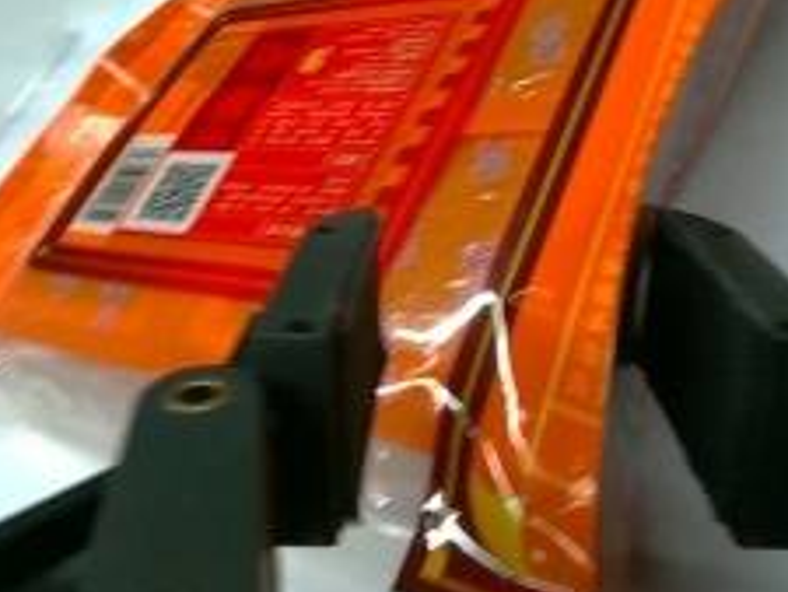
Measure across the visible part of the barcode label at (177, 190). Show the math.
Physical size ≈ 2.4 cm
Endpoints: (154, 228), (203, 151)
Size in pixels = sqrt((203 - 154)^2 + (228 - 151)^2) = 91 px
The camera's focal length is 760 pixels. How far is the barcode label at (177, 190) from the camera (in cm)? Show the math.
Distance from the camera = focal length * physical size / size in pixels = 760 * 2.4 / 91 = 20.0 cm
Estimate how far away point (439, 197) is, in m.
0.152
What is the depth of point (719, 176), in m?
0.158
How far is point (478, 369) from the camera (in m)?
0.123
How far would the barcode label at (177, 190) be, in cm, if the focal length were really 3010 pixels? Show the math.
Distance from the camera = focal length * physical size / size in pixels = 3010 * 2.4 / 91 = 79.4 cm
